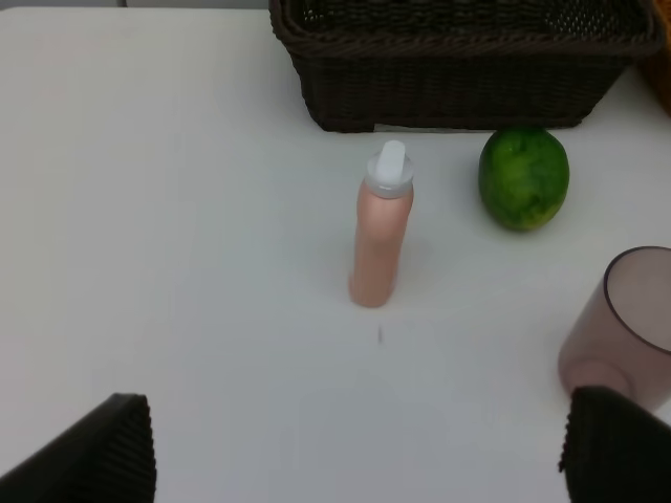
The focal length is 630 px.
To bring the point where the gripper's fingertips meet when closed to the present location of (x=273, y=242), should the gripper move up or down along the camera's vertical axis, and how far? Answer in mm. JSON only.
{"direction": "up", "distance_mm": 40}

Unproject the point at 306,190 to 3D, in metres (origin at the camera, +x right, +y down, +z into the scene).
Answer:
(-0.027, -0.051, 0.493)

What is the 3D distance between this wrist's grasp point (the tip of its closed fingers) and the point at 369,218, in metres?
0.25

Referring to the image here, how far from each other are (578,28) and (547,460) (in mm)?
390

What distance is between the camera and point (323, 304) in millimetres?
433

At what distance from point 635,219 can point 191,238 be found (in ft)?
1.11

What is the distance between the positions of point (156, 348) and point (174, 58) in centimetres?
29.2

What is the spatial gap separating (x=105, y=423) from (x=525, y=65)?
0.44 meters

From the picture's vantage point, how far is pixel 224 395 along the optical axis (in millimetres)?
390

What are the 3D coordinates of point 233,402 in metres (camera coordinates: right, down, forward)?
(-0.066, 0.090, 0.388)

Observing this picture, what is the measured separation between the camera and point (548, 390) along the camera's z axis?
406 millimetres

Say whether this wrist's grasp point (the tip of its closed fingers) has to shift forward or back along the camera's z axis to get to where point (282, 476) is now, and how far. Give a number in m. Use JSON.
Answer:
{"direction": "forward", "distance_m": 0.240}

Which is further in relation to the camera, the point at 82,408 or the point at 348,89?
the point at 348,89

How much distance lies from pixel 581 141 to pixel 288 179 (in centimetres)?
25.2

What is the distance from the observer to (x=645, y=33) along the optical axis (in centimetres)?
48.7

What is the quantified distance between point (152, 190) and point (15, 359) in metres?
0.15

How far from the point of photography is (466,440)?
38.3 centimetres

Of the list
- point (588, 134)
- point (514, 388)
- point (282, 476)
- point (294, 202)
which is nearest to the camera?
point (282, 476)

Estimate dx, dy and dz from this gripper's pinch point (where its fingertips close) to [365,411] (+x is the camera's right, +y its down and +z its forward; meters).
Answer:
(0.011, 0.065, 0.266)

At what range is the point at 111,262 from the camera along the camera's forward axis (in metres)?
0.44

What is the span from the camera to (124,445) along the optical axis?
0.11 metres

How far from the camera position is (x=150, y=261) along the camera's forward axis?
445 millimetres

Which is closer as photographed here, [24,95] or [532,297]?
[532,297]

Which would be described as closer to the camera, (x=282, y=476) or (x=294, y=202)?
(x=282, y=476)

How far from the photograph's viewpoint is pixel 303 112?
54.5 centimetres

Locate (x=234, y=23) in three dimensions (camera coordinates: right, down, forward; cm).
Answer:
(-10.2, -22.1, 61.1)

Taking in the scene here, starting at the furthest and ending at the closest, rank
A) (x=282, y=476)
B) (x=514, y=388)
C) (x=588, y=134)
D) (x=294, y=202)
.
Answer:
(x=588, y=134), (x=294, y=202), (x=514, y=388), (x=282, y=476)
